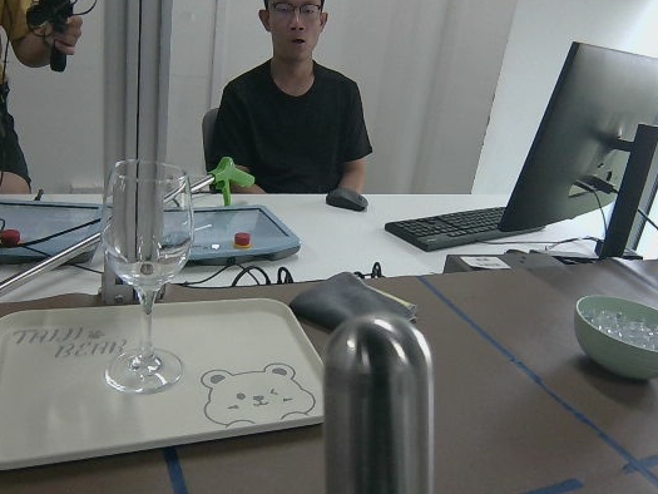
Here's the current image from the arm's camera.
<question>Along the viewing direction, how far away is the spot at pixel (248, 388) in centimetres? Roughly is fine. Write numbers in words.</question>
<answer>Sixty-two centimetres.</answer>
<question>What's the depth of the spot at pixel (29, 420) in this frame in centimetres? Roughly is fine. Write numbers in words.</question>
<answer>Fifty-three centimetres.</answer>
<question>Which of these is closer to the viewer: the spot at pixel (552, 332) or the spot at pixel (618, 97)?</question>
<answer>The spot at pixel (552, 332).</answer>
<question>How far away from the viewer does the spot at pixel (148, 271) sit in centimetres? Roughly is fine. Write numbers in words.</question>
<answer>Fifty-five centimetres.</answer>
